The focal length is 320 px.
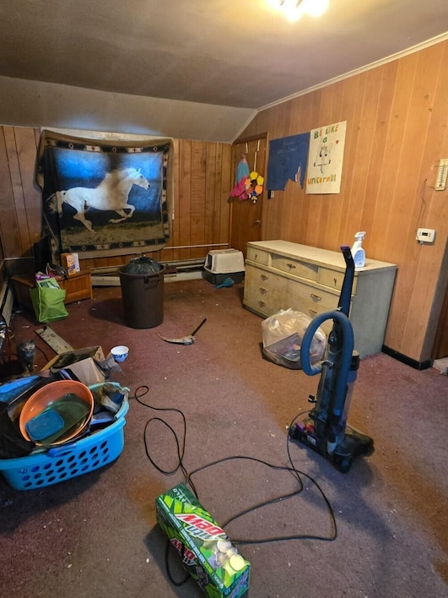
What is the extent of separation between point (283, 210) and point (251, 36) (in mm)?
1806

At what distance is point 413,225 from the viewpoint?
2.35m

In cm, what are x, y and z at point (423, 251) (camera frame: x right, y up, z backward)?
(142, 35, -231)

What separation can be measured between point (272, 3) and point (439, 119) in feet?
4.28

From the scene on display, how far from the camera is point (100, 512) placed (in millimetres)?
1316

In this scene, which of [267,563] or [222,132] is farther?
[222,132]

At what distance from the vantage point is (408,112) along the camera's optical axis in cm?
227

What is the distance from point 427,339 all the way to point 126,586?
2.35m

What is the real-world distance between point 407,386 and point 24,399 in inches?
92.1

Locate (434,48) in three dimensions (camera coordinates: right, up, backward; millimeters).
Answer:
(1360, 1621, -2052)

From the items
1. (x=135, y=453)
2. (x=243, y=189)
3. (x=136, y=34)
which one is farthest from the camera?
(x=243, y=189)

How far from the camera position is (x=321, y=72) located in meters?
2.63

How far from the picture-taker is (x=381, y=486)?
149 cm

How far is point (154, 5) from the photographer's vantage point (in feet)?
5.38

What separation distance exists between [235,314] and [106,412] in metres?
2.02

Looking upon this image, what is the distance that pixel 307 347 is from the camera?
4.57ft

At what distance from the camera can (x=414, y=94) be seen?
2216 millimetres

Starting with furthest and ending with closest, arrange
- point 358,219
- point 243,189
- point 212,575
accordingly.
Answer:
point 243,189 → point 358,219 → point 212,575

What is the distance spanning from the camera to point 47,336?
2714mm

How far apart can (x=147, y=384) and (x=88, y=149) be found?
2.98 meters

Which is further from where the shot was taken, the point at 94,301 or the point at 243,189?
the point at 243,189

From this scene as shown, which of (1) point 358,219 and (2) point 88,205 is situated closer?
(1) point 358,219

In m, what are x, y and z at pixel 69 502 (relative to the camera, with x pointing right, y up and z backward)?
(-0.66, -0.86, -1.35)
